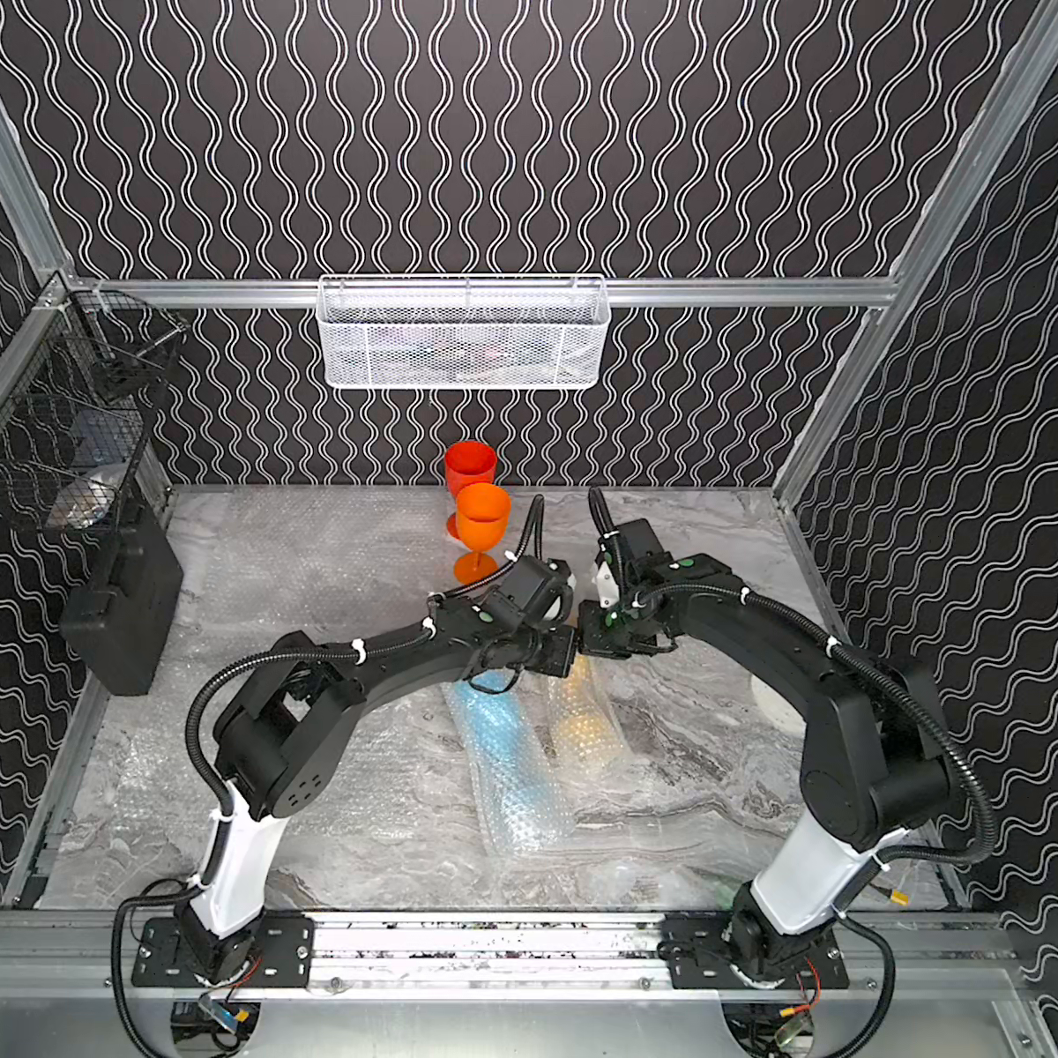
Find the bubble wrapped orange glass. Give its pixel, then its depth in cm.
(406, 793), 87.8 cm
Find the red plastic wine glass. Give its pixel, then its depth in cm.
(468, 462), 107.4 cm
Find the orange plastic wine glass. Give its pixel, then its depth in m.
(483, 509), 1.027 m
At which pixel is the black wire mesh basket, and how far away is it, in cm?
(62, 443), 95.5 cm
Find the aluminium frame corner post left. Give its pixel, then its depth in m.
(25, 196), 0.830 m
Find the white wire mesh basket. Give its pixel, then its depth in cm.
(409, 331), 61.0 cm
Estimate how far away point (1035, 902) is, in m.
0.72
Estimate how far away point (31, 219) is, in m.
0.85
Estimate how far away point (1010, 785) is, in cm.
76.2
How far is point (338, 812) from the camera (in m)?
0.86
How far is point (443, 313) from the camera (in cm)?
60.4
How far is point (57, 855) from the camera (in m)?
0.83
